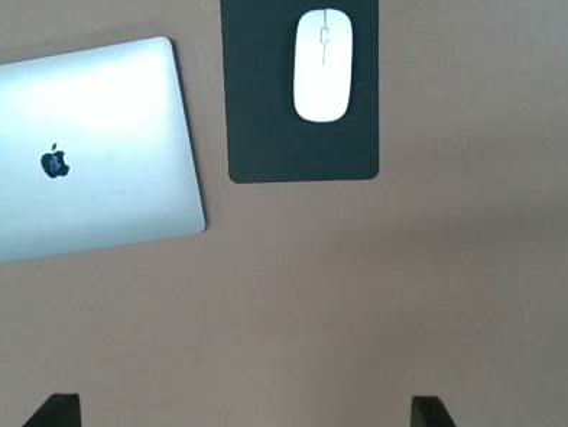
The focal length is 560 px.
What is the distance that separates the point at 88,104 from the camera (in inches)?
23.50

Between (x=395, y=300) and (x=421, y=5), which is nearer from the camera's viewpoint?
(x=421, y=5)

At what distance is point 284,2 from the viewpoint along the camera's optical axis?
582 mm

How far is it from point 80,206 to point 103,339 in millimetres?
162

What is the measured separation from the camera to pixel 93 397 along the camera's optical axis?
674 millimetres

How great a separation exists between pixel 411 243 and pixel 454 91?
6.76 inches

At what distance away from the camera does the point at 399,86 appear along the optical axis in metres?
0.60

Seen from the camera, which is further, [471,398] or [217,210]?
[471,398]

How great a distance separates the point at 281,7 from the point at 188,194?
0.22 meters

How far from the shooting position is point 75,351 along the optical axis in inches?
26.10

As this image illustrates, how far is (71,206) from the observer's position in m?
0.62

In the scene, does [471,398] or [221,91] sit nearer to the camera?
[221,91]

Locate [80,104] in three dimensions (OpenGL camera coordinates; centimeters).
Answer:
(-21.8, 11.6, -59.7)

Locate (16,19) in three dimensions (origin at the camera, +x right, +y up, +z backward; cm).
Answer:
(-28.4, 20.6, -58.9)

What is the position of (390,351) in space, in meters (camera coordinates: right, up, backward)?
(0.125, -0.161, -0.657)

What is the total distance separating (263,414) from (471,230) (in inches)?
12.90

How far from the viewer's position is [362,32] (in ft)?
1.93

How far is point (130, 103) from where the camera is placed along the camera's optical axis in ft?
1.95

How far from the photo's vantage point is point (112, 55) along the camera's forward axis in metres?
0.59

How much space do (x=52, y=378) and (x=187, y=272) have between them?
0.21 metres

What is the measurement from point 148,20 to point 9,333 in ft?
1.30
